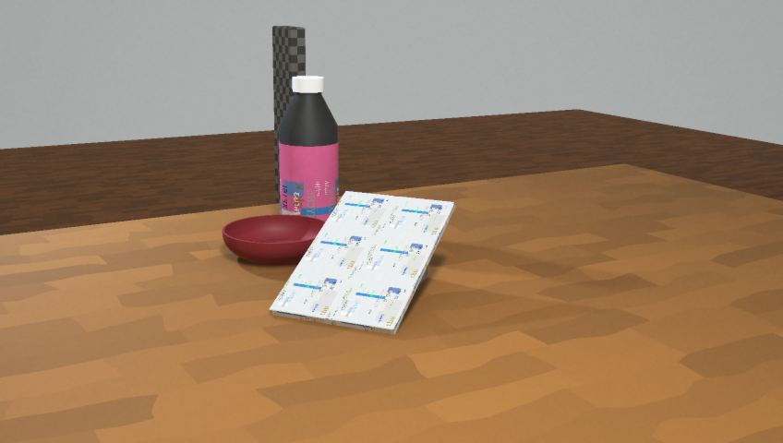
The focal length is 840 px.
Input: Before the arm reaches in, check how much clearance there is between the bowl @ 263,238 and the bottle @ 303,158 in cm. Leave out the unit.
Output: 0.7
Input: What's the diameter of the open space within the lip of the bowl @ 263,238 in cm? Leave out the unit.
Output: 9.4
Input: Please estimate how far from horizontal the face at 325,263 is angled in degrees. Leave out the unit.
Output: 24
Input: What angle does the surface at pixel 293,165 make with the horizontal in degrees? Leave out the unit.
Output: 90
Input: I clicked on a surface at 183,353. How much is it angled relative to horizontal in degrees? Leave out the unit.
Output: 0
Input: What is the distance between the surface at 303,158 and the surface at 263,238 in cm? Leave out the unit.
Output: 8.5
